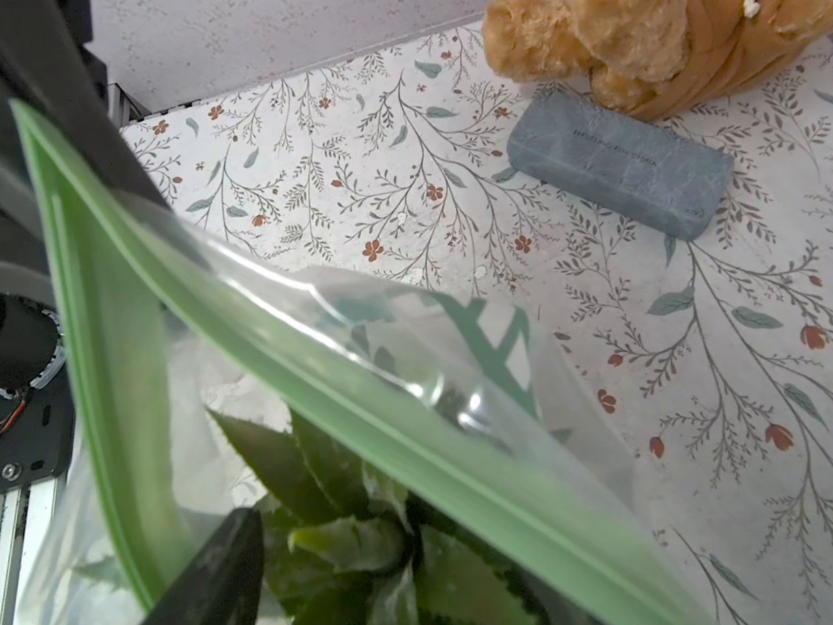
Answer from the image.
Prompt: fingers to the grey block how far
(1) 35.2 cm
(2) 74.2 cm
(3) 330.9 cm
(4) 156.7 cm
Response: (1)

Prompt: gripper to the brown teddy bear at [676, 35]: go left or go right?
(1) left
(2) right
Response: (2)

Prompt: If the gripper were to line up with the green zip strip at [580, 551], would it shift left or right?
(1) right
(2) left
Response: (1)

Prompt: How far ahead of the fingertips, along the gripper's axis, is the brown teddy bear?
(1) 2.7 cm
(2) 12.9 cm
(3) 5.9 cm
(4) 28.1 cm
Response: (4)

